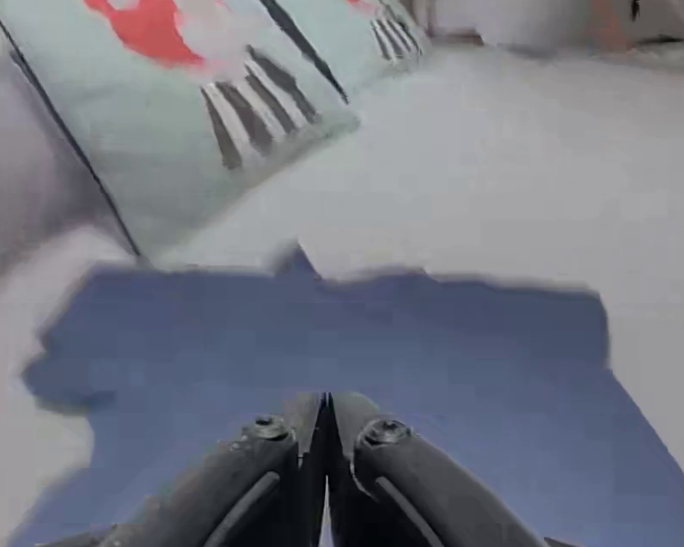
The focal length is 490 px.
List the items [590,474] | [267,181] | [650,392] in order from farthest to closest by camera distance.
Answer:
[267,181] > [650,392] > [590,474]

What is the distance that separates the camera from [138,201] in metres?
0.47

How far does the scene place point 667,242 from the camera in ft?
1.39

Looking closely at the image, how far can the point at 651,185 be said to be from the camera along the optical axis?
516mm

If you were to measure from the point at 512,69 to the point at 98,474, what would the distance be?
105.8 centimetres

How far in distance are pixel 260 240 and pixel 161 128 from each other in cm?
16.4

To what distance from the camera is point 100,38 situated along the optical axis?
1.516 ft

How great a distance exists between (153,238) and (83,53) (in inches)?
8.91

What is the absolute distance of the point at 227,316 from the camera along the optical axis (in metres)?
0.39

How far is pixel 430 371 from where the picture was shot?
0.33m

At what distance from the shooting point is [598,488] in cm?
24.7

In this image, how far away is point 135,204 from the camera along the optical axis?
1.521ft

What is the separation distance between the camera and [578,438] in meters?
0.28

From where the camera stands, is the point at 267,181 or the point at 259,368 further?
the point at 267,181

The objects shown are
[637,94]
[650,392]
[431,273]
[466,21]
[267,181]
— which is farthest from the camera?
[466,21]

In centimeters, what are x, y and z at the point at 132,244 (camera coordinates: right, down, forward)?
(-20.9, -2.5, 46.2)

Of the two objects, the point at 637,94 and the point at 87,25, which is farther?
the point at 637,94

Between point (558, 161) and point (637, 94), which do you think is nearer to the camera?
point (558, 161)

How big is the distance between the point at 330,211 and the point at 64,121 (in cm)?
30.8

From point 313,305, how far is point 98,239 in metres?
0.27

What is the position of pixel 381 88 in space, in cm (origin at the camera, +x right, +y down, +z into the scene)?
(7.6, -35.2, 88.6)

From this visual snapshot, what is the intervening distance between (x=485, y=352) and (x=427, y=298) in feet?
0.24

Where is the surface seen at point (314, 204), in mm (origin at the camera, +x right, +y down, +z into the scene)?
(-31, -75, 531)
